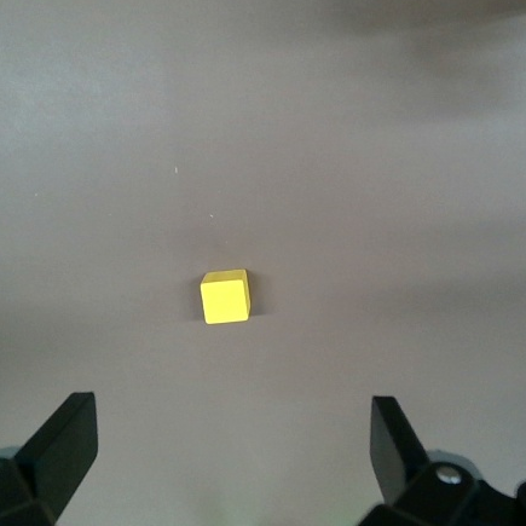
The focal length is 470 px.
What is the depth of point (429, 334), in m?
0.59
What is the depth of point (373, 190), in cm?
55.3
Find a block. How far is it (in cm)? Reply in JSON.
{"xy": [225, 296], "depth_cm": 52.9}
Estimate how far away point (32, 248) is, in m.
0.58
